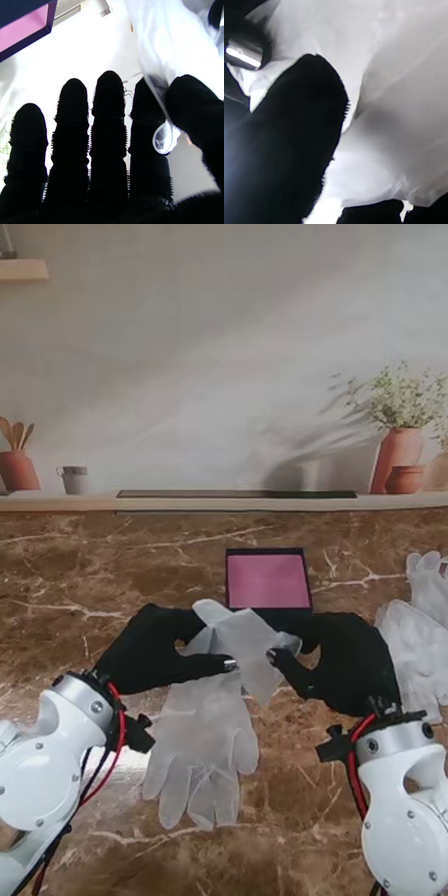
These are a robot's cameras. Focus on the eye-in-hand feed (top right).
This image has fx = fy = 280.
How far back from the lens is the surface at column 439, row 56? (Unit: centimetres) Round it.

11 centimetres

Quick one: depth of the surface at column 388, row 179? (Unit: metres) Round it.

0.12 metres

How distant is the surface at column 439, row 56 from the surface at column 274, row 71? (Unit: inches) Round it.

3 inches

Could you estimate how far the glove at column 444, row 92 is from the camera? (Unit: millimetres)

108 millimetres

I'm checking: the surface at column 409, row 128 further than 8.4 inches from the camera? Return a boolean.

false

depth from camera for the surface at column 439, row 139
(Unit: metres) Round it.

0.11 metres

